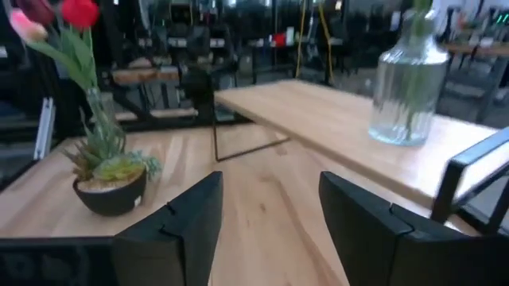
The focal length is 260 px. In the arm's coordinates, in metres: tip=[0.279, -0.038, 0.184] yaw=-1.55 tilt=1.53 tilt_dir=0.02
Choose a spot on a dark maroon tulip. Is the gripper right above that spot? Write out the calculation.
Dark maroon tulip: at (36, 12)
Going straight down, the gripper lands: below the picture
Error right in the picture ≈ -0.304 m
Error up in the picture ≈ 0.299 m
Picture right, in the arm's axes = (cos(yaw), sin(yaw)) = (cos(-1.55), sin(-1.55)) = (0.021, -1.000)
Picture up, in the arm's axes = (-sin(yaw), cos(yaw)) = (1.000, 0.021)
Move = error right · picture right + error up · picture up = -0.304 · (0.021, -1.000) + 0.299 · (1.000, 0.021) = (0.293, 0.310) m
Goal = tip + move = (0.279, -0.038) + (0.293, 0.310) = (0.572, 0.272) m
Length of the move = √(0.293² + 0.310²) = 0.427 m
Lined up (within 0.02 m)? 0.427 ≥ 0.02, so no
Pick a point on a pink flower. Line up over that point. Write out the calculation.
Pink flower: at (30, 31)
Going straight down, the gripper lands: below the picture
Error right in the picture ≈ -0.313 m
Error up in the picture ≈ 0.290 m
Picture right, in the arm's axes = (cos(yaw), sin(yaw)) = (cos(-1.55), sin(-1.55)) = (0.021, -1.000)
Picture up, in the arm's axes = (-sin(yaw), cos(yaw)) = (1.000, 0.021)
Move = error right · picture right + error up · picture up = -0.313 · (0.021, -1.000) + 0.290 · (1.000, 0.021) = (0.283, 0.319) m
Goal = tip + move = (0.279, -0.038) + (0.283, 0.319) = (0.562, 0.281) m
Length of the move = √(0.283² + 0.319²) = 0.426 m
Lined up before moving (within 0.02 m)? 0.426 ≥ 0.02, so no
